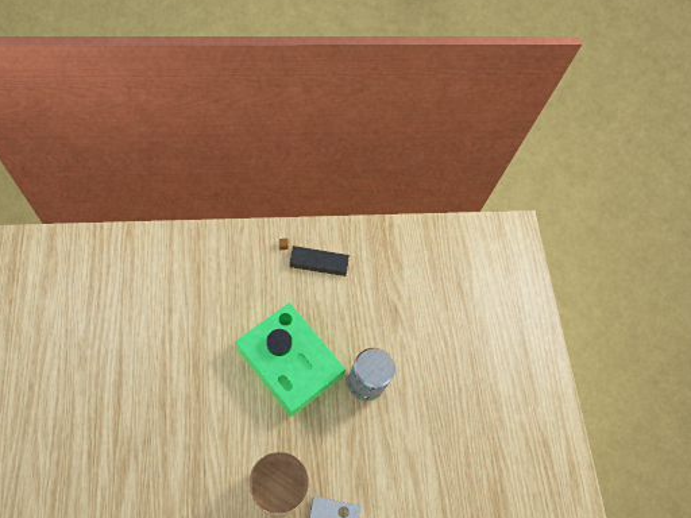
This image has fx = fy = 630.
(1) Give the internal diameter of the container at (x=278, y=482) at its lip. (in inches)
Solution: 3.9
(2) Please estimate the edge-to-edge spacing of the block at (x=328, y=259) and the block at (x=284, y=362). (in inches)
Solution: 3.8
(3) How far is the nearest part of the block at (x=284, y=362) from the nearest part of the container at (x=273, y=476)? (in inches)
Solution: 3.0
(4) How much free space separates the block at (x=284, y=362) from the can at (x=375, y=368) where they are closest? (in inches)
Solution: 0.4
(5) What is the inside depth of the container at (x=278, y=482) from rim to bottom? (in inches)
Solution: 2.9
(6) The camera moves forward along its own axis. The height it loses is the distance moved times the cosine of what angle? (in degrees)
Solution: 27
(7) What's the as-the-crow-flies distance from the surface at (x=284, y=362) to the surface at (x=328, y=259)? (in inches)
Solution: 9.7
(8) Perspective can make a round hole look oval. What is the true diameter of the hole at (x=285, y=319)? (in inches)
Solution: 1.1
